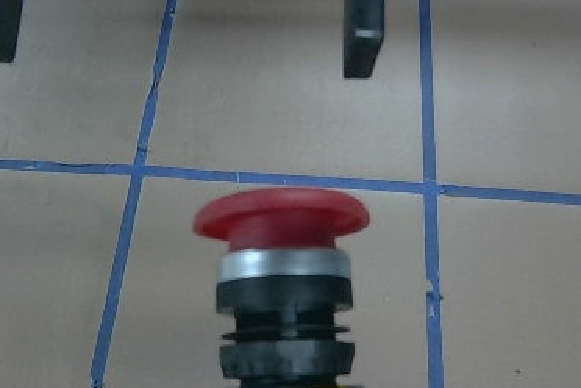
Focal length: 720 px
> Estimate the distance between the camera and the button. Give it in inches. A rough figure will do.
6 inches
